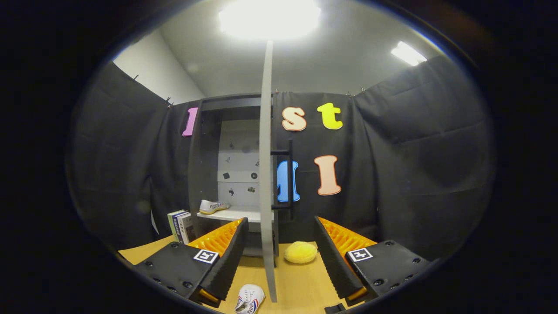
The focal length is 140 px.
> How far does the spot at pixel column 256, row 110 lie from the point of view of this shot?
68.0 cm.
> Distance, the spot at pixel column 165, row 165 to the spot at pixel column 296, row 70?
210.0 cm.
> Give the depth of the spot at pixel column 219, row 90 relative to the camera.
209.4 cm.
